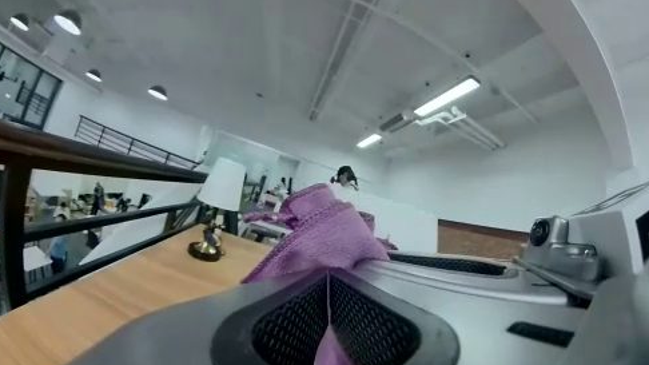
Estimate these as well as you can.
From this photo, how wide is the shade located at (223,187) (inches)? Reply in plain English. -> From the image, the width of the shade located at (223,187) is estimated at 5.2 inches.
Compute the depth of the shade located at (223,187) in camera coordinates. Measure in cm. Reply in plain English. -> In camera coordinates, the shade located at (223,187) has a depth of 67.4 centimetres.
